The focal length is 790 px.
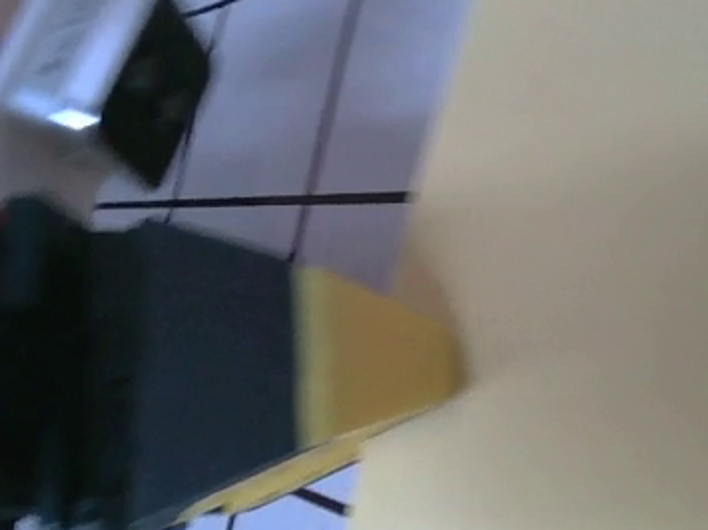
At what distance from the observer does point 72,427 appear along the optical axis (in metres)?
0.153

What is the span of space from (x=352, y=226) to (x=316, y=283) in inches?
4.83

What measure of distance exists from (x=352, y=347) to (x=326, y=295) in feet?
0.037

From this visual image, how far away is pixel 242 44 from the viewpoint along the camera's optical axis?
0.359 metres

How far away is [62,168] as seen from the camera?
193 mm

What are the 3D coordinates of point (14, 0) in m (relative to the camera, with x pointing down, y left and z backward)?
(-0.210, 0.269, -0.640)

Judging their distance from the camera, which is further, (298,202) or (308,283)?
(298,202)

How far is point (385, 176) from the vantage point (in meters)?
0.265

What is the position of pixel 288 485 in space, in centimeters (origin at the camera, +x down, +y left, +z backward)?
(5.0, 1.5, -17.6)

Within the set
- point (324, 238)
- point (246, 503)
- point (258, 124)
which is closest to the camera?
point (246, 503)

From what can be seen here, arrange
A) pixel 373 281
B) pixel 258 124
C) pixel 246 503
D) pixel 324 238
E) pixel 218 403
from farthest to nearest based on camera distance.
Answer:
1. pixel 258 124
2. pixel 324 238
3. pixel 373 281
4. pixel 246 503
5. pixel 218 403

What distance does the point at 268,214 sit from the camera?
0.309 m

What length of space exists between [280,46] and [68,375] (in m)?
0.214

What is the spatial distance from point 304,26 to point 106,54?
15.9 cm

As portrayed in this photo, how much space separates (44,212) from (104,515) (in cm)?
6.0

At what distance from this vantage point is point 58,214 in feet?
0.521

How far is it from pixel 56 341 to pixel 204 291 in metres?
0.032

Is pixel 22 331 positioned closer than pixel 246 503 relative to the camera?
Yes

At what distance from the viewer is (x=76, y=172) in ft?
0.650

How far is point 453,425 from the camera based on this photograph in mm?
182

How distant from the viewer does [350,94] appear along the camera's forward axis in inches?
11.43

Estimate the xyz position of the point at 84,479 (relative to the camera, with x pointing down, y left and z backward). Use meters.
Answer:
(0.042, 0.052, -0.151)
